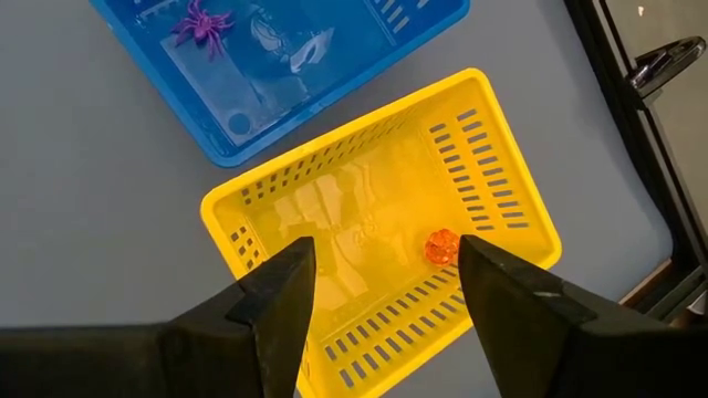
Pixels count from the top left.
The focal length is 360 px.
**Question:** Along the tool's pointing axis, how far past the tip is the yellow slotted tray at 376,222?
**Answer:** 107 millimeters

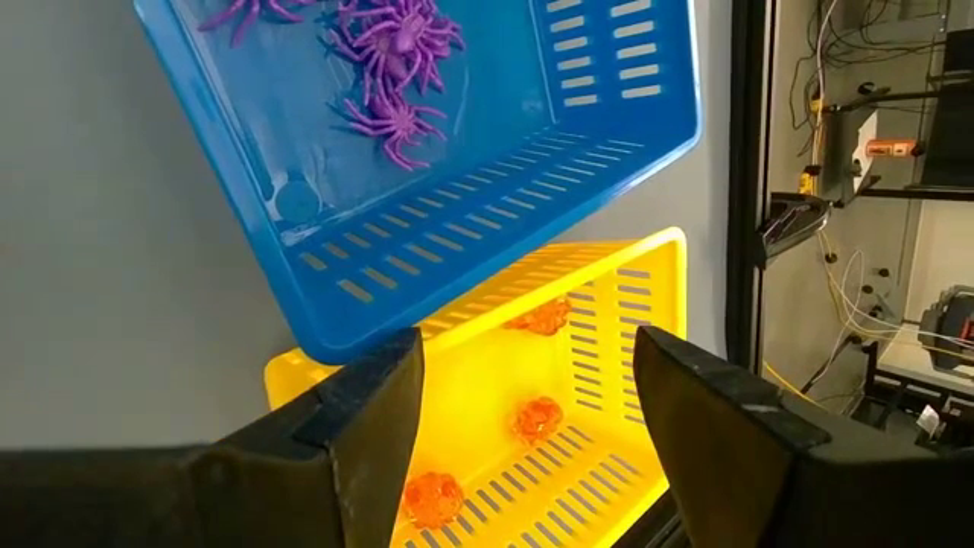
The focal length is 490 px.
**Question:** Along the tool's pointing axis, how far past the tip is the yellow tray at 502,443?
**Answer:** 80 millimeters

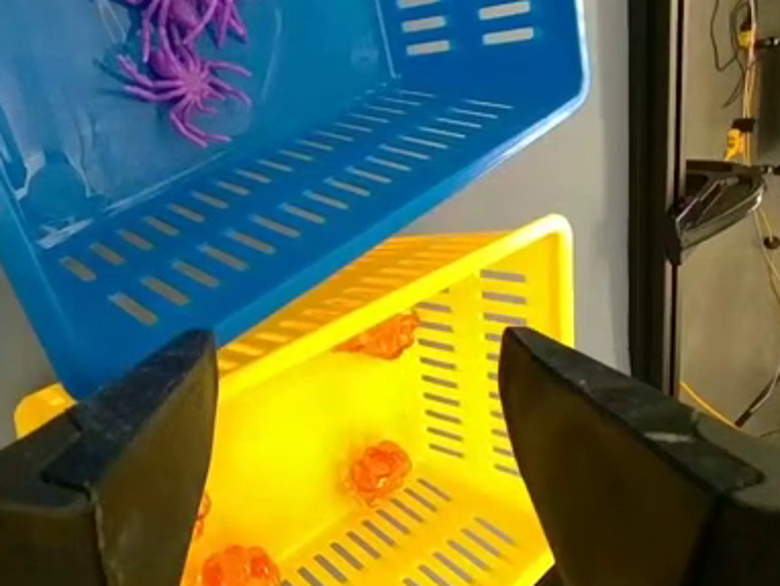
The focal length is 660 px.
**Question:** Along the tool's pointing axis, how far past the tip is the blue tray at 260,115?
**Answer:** 82 millimeters

